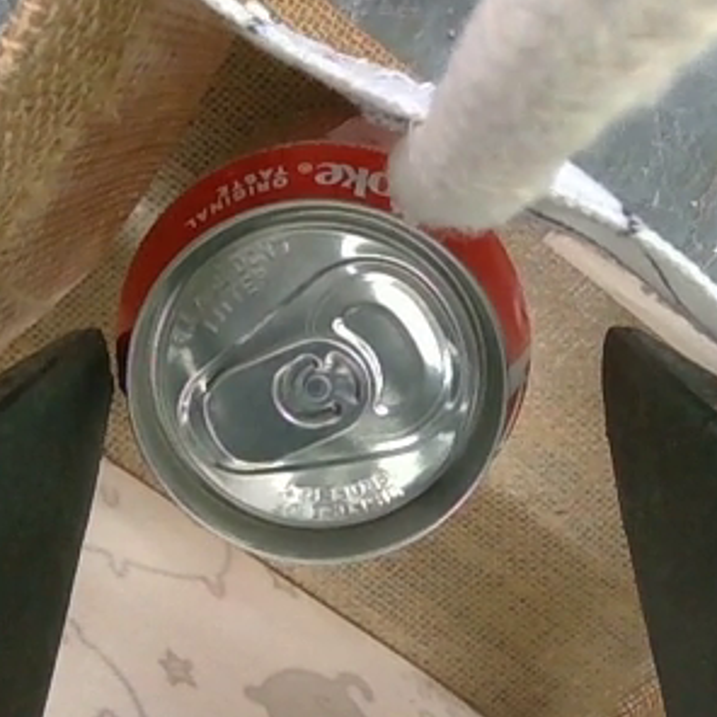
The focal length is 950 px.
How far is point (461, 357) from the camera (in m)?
0.130
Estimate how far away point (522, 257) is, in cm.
24.5
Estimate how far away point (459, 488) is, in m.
0.134
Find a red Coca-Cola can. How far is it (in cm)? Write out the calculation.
Position in the image: (328, 354)
Opposite edges: (160, 217), (473, 488)
Size in the image = √((473 − 160)² + (488 − 217)²) = 414 px
True size ≈ 5.9 cm
Depth = focal length × true size ÷ size in the image = 950 × 5.9 ÷ 414 = 13.5 cm
